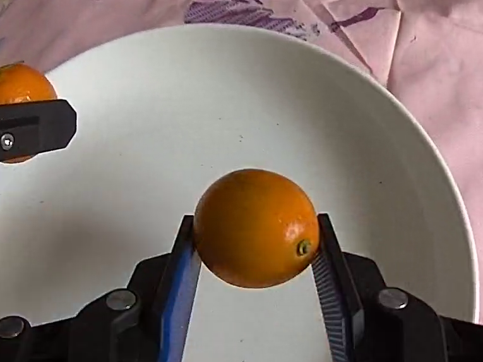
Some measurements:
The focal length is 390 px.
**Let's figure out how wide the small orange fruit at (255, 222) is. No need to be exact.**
I'd put it at 3 cm.

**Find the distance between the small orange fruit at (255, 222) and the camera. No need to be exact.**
It's about 10 cm away.

